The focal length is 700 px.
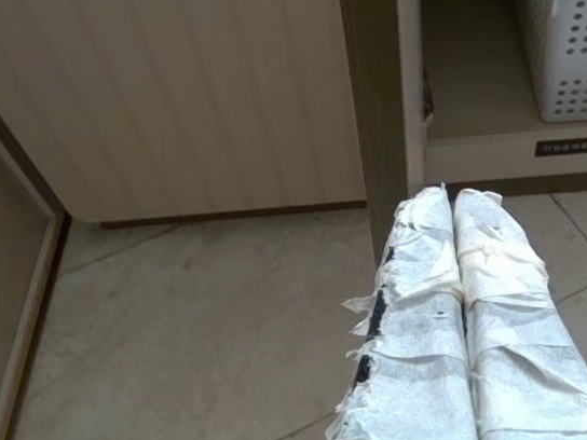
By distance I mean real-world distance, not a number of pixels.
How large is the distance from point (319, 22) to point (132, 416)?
47.2 centimetres

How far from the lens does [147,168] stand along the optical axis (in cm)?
84.3

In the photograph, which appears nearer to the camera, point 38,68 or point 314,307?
point 38,68

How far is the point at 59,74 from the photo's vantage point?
733 millimetres

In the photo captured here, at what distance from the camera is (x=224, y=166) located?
0.834 meters

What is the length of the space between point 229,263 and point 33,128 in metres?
0.271

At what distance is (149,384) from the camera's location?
32.47 inches

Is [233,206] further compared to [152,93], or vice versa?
[233,206]

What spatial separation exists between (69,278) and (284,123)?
36.8cm

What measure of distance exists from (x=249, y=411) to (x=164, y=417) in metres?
0.095

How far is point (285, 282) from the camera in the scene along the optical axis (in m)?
0.877

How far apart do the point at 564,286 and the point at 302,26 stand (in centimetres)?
43.6

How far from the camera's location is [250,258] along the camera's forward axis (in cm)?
90.8

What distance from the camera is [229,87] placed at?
2.410 feet

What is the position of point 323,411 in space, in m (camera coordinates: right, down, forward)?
(0.034, 0.211, 0.768)

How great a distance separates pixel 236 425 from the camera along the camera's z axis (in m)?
0.771

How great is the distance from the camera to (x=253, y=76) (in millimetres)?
720

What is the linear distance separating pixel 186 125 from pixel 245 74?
10.0 centimetres

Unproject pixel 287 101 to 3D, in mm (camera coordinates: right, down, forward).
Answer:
(-3, -122, 748)

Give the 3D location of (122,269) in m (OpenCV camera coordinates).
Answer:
(-0.214, 0.064, 0.937)

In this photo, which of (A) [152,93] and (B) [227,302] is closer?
(A) [152,93]
